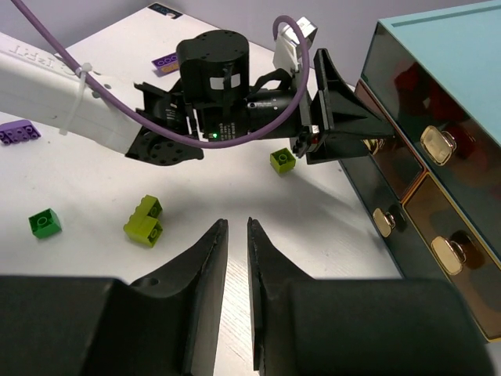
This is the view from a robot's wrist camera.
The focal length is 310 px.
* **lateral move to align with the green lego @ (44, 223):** Left: 29.7 centimeters.
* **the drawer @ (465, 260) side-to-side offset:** Right: 21.7 centimeters.
